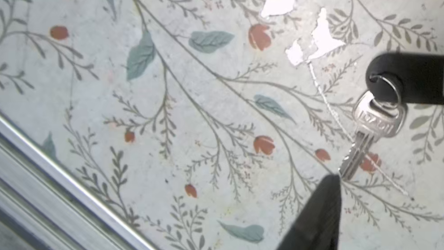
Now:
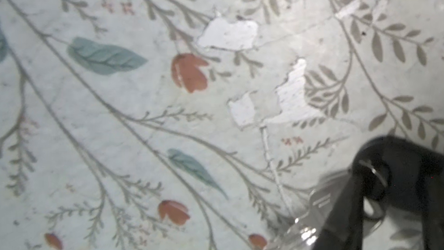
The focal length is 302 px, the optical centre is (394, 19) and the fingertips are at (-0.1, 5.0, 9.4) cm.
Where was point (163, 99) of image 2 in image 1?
[246, 60]
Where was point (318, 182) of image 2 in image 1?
[351, 94]
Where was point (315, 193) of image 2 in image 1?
[353, 104]
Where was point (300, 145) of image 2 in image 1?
[334, 69]
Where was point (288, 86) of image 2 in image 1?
[319, 29]
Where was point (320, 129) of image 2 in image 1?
[344, 54]
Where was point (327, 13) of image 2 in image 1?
out of view
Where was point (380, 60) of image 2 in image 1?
out of view
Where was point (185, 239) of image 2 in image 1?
[274, 166]
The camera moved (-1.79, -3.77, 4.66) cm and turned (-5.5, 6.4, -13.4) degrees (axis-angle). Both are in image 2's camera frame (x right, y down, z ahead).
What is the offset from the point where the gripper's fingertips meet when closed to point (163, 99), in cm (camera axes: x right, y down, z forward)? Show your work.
In image 1: (246, 60)
Lens distortion: small
Corrected for the turn = (246, 60) rotated by (5.5, -6.4, 13.4) degrees = (200, -9)
Disparity in y = -9 − 99 = -108 px
Pixels from centre = -9 − 19 = -28 px
Depth = (focal length × move down − pixels from centre × move ahead) / disparity = (302 × (-3.77) − (-28) × 4.66) / (-108) = (-1138.54 − (-130.48)) / (-108) = -1008.06 / (-108) = 9.3 cm
Right of the camera ≈ -7.1 cm
Down from the camera ≈ 2.3 cm
From the fingertips = (right, down, depth) − fingertips = (-7.1, 2.3, 9.3) − (-0.1, 5.0, 9.4) = (-7.0, -2.7, -0.1) cm
Would closing now pinch that exact spot? no
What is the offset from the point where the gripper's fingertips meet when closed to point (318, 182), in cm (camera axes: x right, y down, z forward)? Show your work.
In image 1: (351, 94)
Lens distortion: small
Corrected for the turn = (351, 94) rotated by (5.5, -6.4, 13.4) degrees = (304, 50)
Disparity in y = 50 − 182 = -132 px
Pixels from centre = 50 − 19 = 31 px
Depth = (focal length × move down − pixels from centre × move ahead) / disparity = (302 × (-3.77) − 31 × 4.66) / (-132) = (-1138.54 − 144.46) / (-132) = -1283 / (-132) = 9.7 cm
Right of the camera ≈ -2.4 cm
Down from the camera ≈ 4.9 cm
From the fingertips = (right, down, depth) − fingertips = (-2.4, 4.9, 9.7) − (-0.1, 5.0, 9.4) = (-2.3, -0.1, 0.3) cm
Would closing now pinch that exact spot? maybe
